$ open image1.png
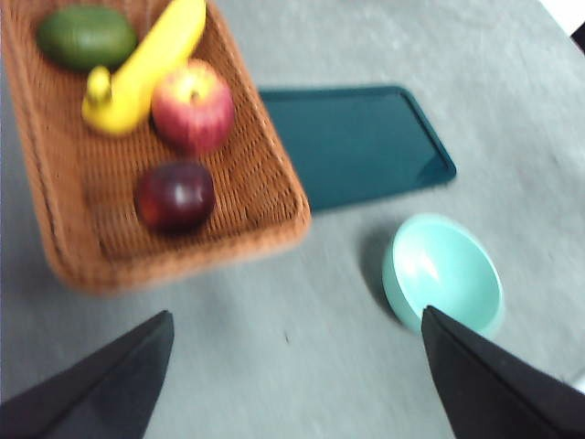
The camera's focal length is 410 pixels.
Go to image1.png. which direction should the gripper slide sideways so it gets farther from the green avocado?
right
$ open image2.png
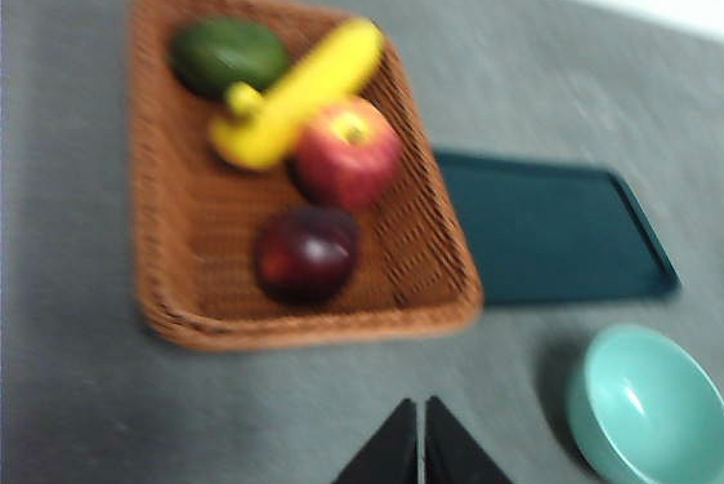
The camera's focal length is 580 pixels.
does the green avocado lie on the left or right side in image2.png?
left
